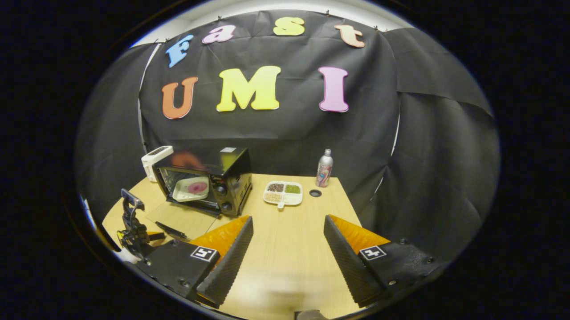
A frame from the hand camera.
The distance between the lens and the divided dish located at <283, 193> is 57 cm.
The distance between the lens and the spot at pixel <205, 145> is 76 cm.
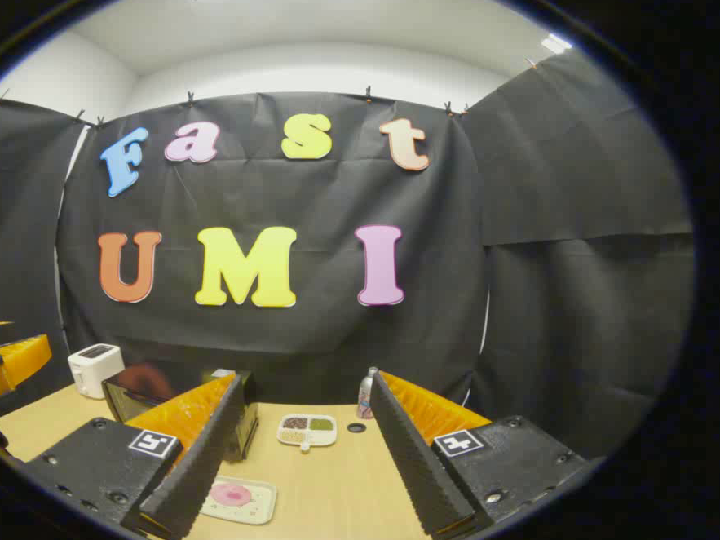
The distance between the lens and the spot at pixel <395, 250> is 92 cm.
The distance between the lens and the spot at pixel <115, 252> is 69 cm.
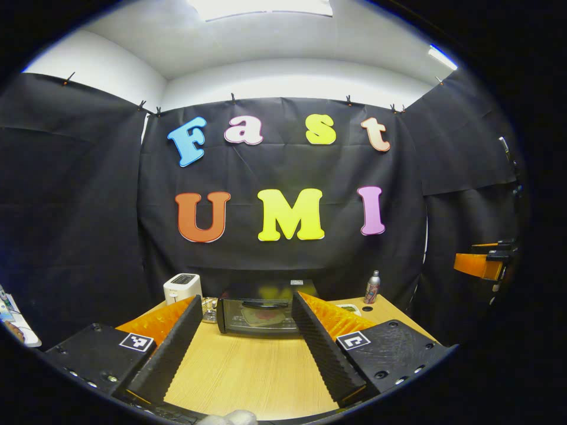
The distance between the lens and the spot at pixel <147, 126> is 88 cm.
The distance between the lens and the spot at pixel <285, 251> is 89 cm.
